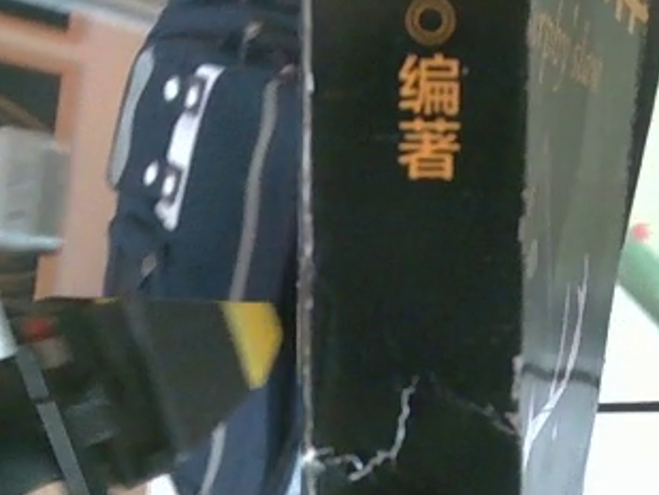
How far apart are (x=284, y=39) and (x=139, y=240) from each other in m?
0.200

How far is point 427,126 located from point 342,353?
0.015m

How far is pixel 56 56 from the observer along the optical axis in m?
0.877

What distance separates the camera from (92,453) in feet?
0.901

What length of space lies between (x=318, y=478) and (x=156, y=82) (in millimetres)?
599

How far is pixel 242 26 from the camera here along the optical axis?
53.2cm

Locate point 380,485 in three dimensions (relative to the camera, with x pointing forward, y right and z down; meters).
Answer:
(0.053, 0.003, 0.015)

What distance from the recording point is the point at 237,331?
12.21 inches

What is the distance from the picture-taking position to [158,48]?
64.3 centimetres

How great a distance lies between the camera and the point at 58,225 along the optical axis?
0.970 ft

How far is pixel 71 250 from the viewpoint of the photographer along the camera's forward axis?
2.775 ft

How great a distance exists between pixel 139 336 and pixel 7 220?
0.057m

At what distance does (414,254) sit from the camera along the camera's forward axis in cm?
5.3

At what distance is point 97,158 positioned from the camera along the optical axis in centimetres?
87.4

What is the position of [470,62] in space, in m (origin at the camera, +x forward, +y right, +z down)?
(0.052, 0.009, -0.011)

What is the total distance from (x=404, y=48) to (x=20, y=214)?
258 millimetres

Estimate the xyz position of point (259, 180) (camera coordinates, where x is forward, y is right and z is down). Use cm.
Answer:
(44.6, -3.6, -3.5)
